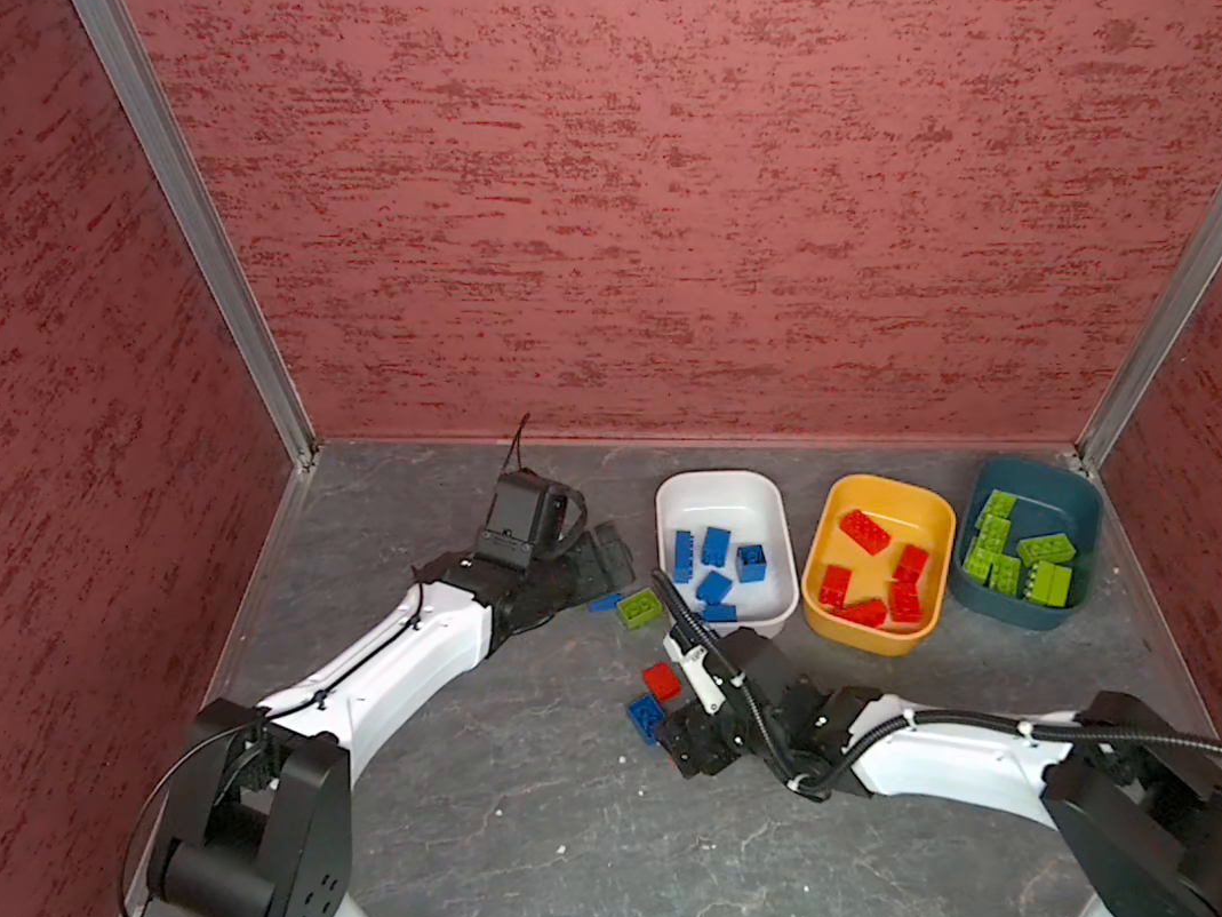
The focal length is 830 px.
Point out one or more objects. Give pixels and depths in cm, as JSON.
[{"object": "red lego brick small", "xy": [859, 525], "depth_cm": 112.1}, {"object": "green lego brick on side", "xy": [1049, 584], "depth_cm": 104.4}, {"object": "green lego brick", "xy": [997, 521], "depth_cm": 111.3}, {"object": "green lego brick flat", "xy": [1048, 548], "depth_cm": 109.8}, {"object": "green lego brick", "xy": [992, 540], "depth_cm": 108.1}, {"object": "yellow plastic container", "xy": [878, 563], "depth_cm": 109.7}]
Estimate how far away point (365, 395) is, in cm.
121.1
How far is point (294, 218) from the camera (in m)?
0.99
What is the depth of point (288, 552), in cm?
114.5
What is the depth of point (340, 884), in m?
0.49
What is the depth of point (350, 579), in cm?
108.6
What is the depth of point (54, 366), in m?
0.77
